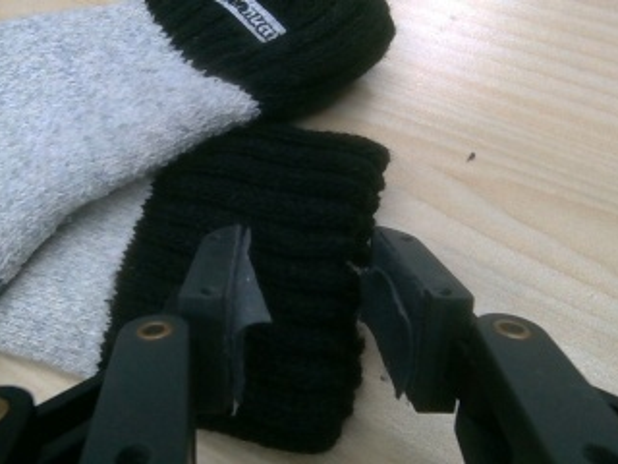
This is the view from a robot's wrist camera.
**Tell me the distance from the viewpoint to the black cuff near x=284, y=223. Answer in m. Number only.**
0.096

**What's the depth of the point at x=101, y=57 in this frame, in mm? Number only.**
118

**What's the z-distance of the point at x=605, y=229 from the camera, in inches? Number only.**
5.3

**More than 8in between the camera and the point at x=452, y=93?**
no

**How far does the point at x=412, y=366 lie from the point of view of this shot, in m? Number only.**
0.075

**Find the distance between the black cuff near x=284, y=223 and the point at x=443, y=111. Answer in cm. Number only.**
8.5

